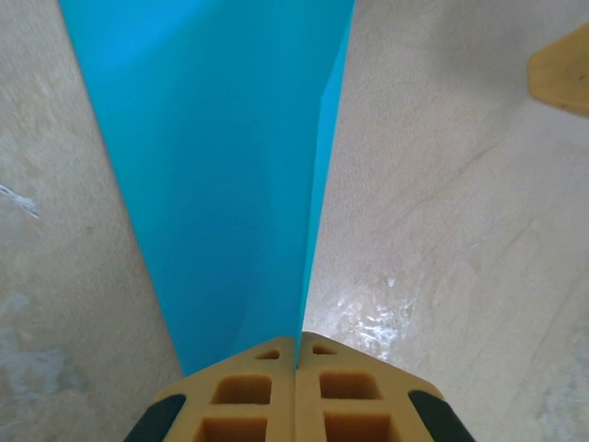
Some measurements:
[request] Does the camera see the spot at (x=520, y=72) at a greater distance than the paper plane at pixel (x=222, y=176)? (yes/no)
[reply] yes
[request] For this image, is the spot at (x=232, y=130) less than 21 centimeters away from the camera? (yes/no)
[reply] yes
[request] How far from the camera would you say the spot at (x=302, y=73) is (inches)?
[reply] approximately 5.2 inches
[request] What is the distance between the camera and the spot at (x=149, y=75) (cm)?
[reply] approximately 10.7 centimeters
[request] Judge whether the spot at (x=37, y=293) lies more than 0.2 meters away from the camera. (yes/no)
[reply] no
